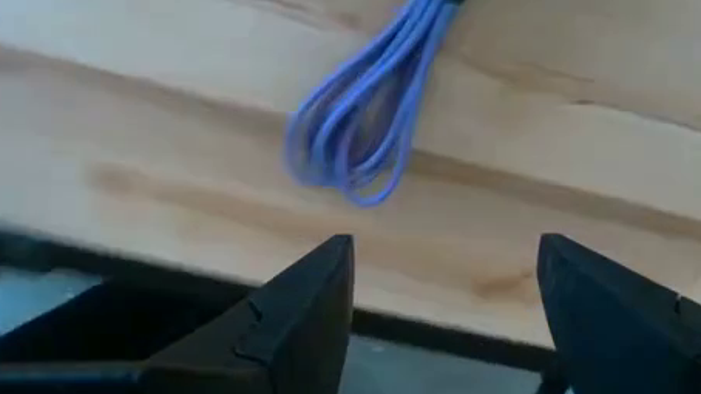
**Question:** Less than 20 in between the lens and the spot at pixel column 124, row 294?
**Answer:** yes

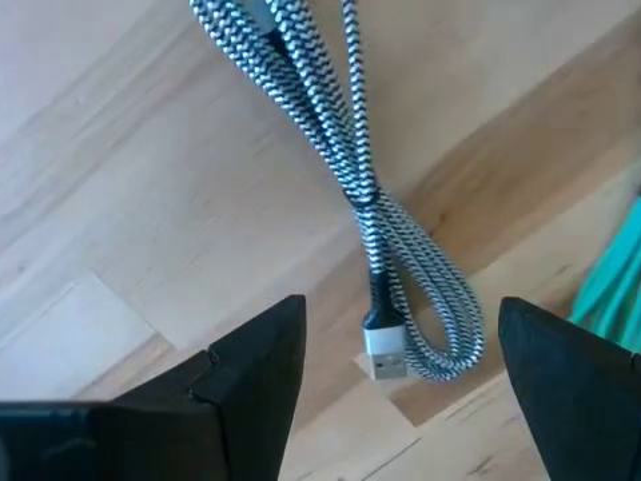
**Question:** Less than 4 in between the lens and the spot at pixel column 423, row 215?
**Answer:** no

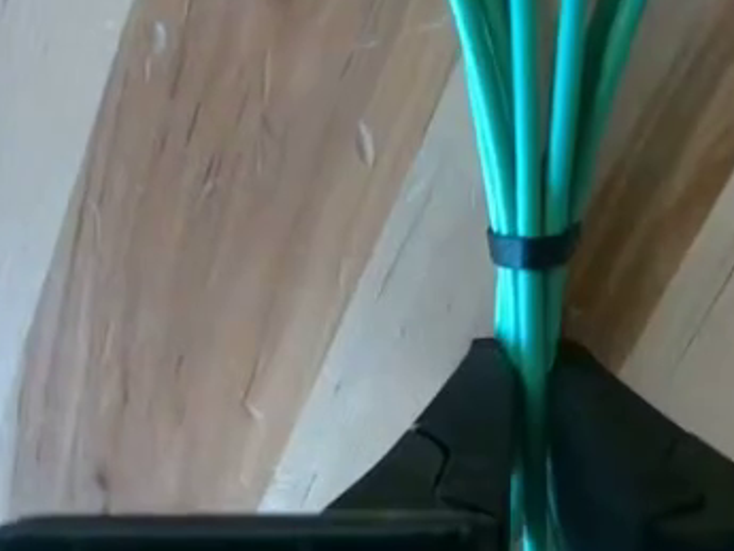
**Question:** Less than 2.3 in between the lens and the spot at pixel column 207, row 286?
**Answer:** no

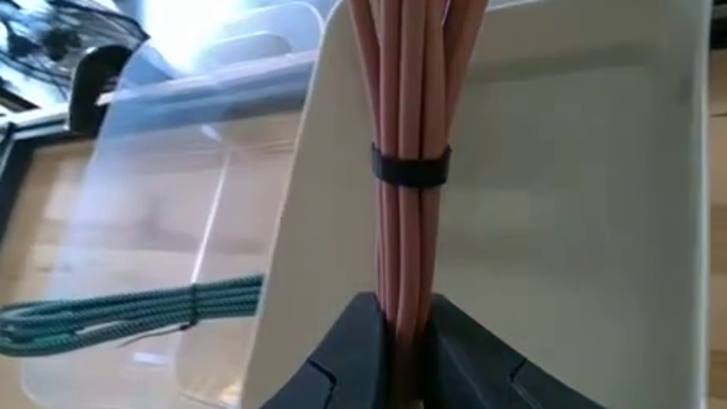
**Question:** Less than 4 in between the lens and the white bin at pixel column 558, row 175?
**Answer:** no

